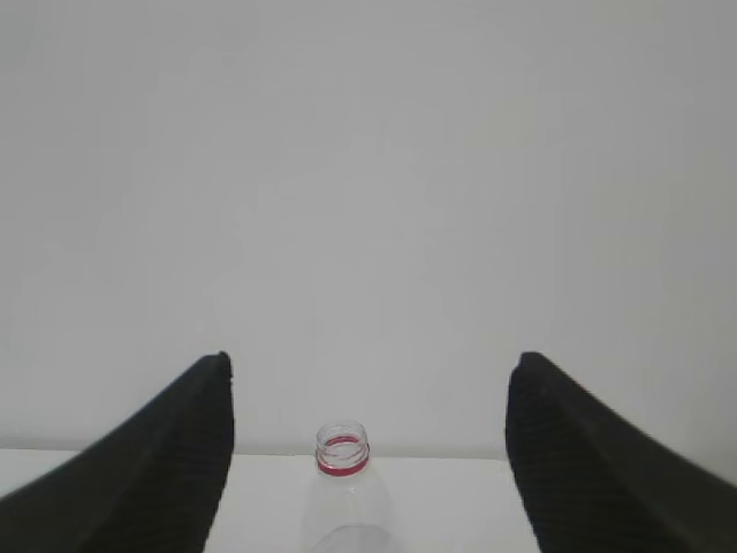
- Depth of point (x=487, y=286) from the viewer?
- 56.6 cm
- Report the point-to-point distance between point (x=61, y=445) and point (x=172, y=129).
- 42.5 cm
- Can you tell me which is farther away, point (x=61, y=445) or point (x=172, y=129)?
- point (x=61, y=445)
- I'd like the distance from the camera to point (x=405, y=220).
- 55.0 cm
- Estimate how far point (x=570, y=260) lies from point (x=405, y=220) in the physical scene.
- 16.4 cm
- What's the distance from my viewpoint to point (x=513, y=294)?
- 56.6 cm
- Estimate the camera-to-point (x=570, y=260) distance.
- 54.8 cm
